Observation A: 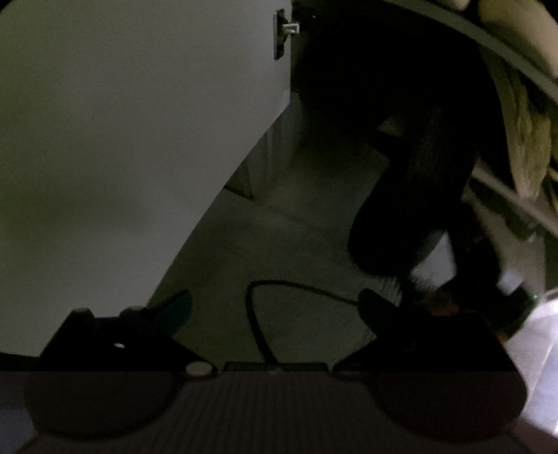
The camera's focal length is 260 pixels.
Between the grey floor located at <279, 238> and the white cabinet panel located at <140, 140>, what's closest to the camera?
the white cabinet panel

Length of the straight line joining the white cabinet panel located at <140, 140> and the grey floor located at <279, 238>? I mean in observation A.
30.2 centimetres

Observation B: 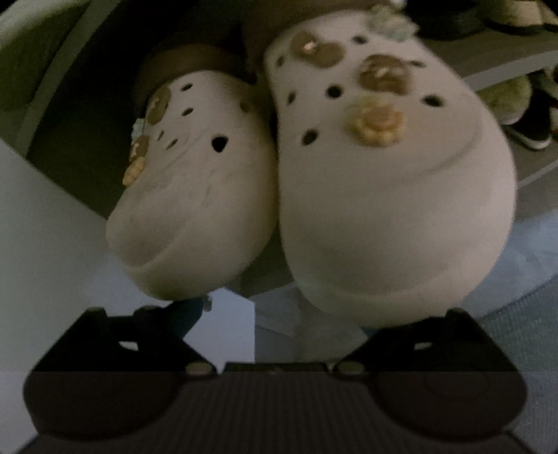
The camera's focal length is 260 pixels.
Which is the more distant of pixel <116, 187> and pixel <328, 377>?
pixel <116, 187>

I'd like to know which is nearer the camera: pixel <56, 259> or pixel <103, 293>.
pixel <56, 259>

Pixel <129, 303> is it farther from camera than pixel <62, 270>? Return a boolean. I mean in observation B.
true

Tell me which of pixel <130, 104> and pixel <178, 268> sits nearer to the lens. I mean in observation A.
pixel <130, 104>

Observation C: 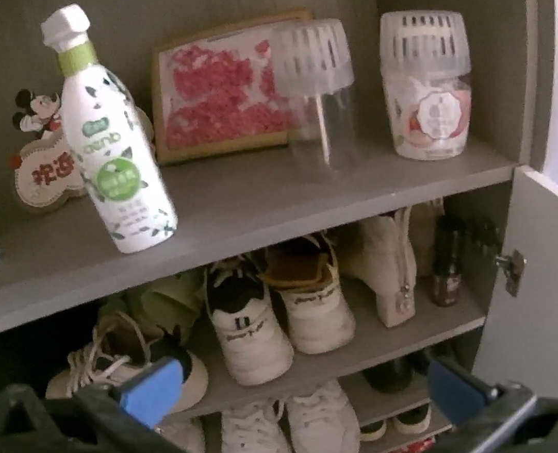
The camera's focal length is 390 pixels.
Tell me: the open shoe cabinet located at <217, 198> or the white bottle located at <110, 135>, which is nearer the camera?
the white bottle

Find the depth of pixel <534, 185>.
28.7 centimetres

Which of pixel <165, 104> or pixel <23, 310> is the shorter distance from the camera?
pixel <23, 310>

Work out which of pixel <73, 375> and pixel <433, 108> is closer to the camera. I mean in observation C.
pixel <433, 108>

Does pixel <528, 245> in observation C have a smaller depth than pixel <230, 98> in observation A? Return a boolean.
false

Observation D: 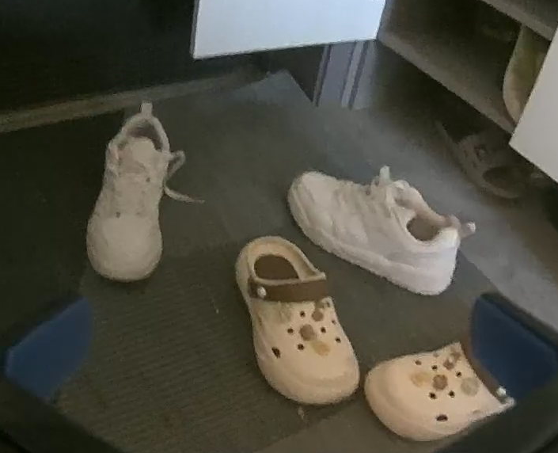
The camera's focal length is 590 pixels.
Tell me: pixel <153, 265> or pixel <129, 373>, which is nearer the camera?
pixel <129, 373>

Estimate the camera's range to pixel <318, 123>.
116.2 centimetres

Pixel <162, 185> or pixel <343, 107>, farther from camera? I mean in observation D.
pixel <343, 107>

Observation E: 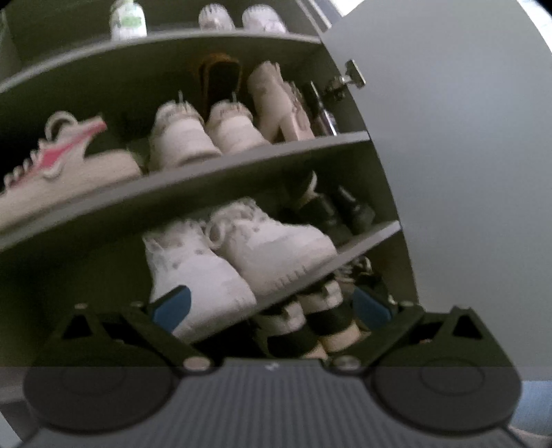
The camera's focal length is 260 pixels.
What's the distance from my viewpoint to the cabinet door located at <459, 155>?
29.4 centimetres

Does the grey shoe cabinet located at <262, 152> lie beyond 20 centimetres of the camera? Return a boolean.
true

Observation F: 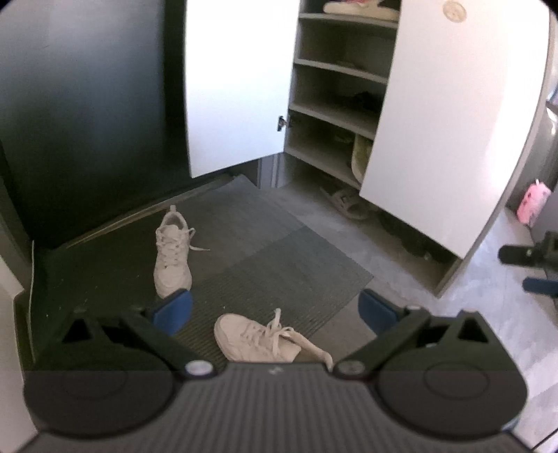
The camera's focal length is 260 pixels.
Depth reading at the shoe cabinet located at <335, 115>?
79.4 centimetres

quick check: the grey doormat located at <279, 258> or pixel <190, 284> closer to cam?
pixel <190, 284>

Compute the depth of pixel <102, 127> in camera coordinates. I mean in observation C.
25.6 centimetres

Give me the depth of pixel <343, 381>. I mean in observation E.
5.2 centimetres

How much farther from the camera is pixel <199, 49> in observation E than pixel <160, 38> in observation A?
19.9 centimetres

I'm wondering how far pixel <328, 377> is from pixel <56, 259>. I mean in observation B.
24.3 centimetres

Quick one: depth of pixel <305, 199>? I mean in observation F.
104.9 centimetres

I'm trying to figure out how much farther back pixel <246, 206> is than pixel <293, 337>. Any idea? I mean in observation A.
8.1 centimetres

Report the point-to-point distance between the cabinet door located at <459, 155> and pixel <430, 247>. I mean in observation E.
16.5 centimetres

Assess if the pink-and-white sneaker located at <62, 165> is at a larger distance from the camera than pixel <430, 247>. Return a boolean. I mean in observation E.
false

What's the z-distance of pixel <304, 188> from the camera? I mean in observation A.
46.6 centimetres

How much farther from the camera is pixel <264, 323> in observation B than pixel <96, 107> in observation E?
14.1 centimetres

